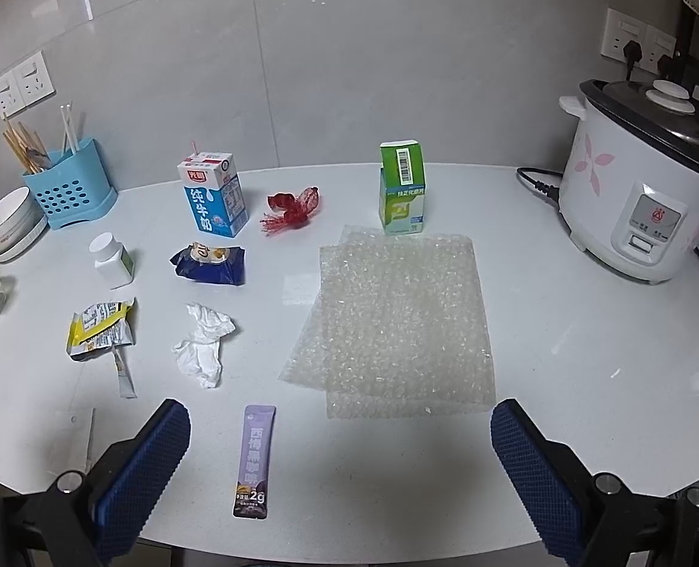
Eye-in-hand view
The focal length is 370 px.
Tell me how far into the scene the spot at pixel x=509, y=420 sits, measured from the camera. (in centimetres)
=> 9.4 centimetres.
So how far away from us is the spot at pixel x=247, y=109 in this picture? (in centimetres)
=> 51.4 centimetres.
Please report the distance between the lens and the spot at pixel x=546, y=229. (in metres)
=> 0.471 metres.
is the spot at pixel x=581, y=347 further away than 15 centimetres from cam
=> Yes.
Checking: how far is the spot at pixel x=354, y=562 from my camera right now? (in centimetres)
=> 22.4 centimetres.
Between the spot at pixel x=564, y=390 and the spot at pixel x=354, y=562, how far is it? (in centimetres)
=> 25.0 centimetres.
